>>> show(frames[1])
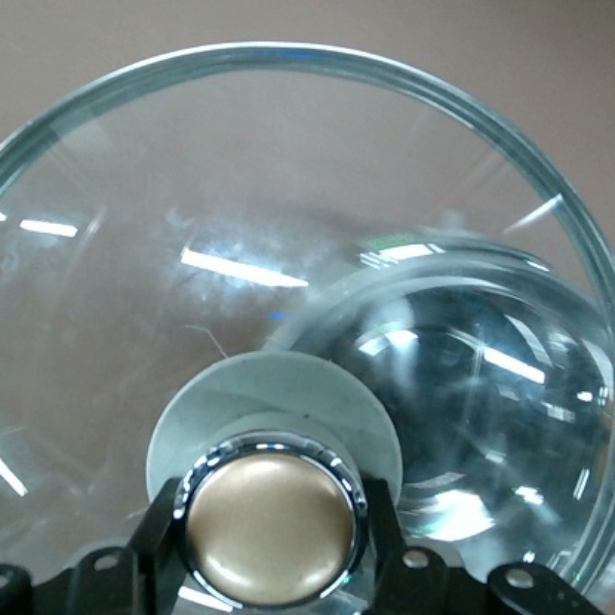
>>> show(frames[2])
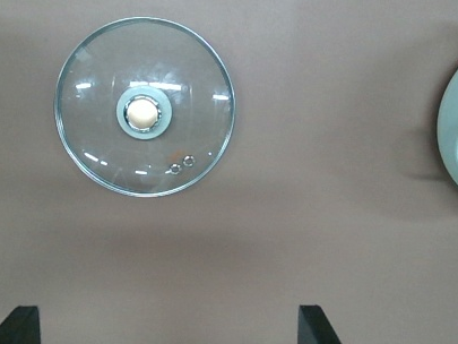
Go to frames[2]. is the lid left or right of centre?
Left
